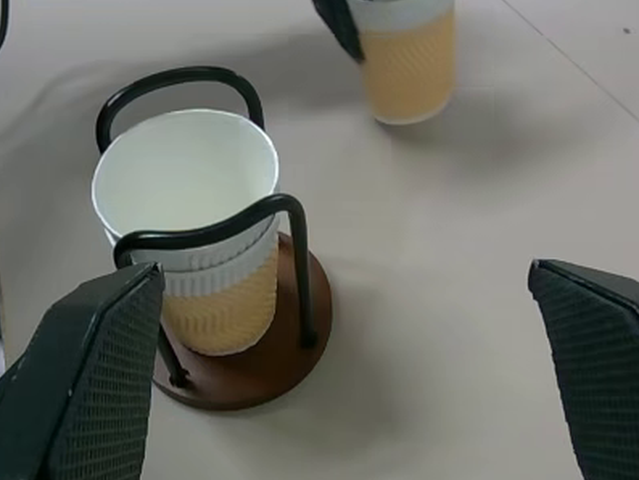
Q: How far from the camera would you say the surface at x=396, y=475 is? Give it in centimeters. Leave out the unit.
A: 28.1
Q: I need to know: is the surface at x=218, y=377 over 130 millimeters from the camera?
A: yes
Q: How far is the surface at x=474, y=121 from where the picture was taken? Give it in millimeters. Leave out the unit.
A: 412
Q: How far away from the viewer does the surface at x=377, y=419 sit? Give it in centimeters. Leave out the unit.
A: 29.7
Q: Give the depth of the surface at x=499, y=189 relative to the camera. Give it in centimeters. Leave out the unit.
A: 37.9
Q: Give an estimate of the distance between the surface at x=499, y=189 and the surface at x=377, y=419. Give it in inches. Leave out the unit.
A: 6.3
